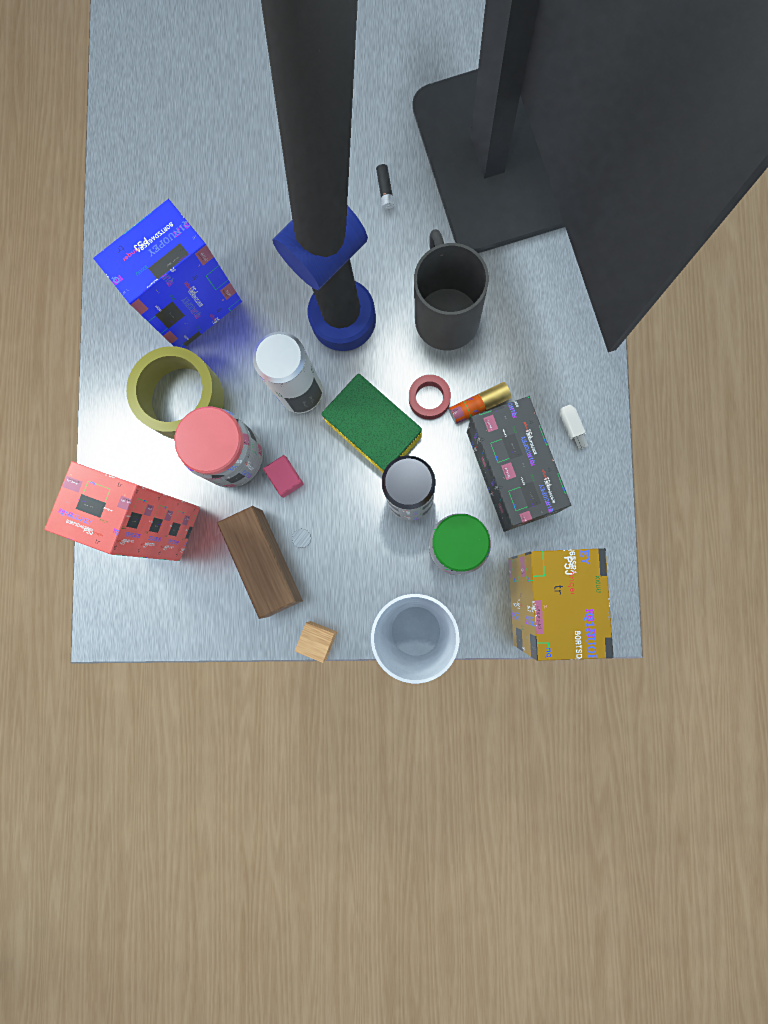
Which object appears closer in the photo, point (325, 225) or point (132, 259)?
point (325, 225)

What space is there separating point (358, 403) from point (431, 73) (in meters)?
0.431

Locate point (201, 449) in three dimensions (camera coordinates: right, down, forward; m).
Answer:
(-0.189, -0.065, 0.740)

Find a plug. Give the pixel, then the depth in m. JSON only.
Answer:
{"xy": [574, 426], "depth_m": 0.808}

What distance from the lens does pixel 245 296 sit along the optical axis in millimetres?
857

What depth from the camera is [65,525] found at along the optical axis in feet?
2.125

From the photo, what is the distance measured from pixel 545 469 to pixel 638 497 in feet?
2.750

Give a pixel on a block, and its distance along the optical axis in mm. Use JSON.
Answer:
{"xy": [259, 562], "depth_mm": 771}

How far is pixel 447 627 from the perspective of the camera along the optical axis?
741mm

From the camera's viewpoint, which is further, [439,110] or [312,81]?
[439,110]

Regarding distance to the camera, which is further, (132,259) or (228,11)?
(228,11)

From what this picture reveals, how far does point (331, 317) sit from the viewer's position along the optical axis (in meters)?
0.781

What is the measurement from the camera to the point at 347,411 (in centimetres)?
79.6

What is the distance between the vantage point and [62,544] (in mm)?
1546

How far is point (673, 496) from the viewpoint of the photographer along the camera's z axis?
148.8cm

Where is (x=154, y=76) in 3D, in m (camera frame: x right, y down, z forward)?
(-0.287, -0.544, 0.892)

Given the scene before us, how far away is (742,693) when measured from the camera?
56.75 inches

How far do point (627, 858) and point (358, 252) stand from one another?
1260 millimetres

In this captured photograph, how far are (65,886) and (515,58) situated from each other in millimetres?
1639
